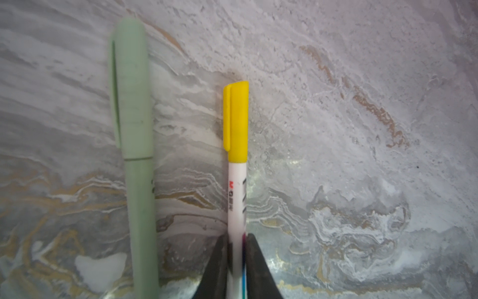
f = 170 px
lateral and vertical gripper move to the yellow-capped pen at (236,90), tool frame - right 0.1 cm, up 7.3 cm
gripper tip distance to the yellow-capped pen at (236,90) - 7.8 cm
